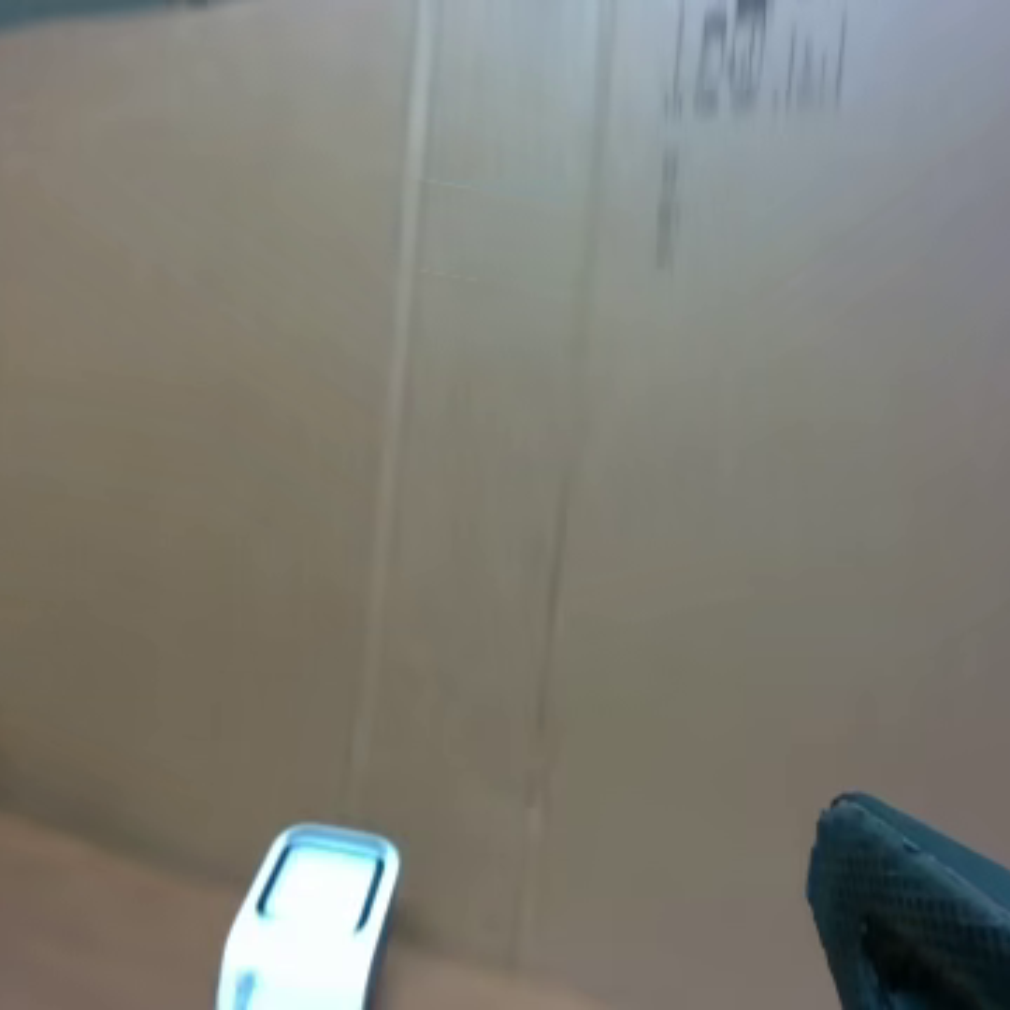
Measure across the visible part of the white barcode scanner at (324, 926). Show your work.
Real size ~ 9.2 cm
Edges: (239, 909), (382, 939)
Size in pixels = sqrt((382 - 239)**2 + (939 - 909)**2) = 146 px
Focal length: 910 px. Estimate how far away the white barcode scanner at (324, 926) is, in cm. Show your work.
Distance from the camera = focal length * real size / size in pixels = 910 * 9.2 / 146 = 57.3 cm
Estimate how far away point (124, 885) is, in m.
0.737
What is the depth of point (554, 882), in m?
0.645
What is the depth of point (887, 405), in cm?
55.9
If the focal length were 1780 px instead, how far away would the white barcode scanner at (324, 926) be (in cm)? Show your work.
Distance from the camera = focal length * real size / size in pixels = 1780 * 9.2 / 146 = 112.2 cm
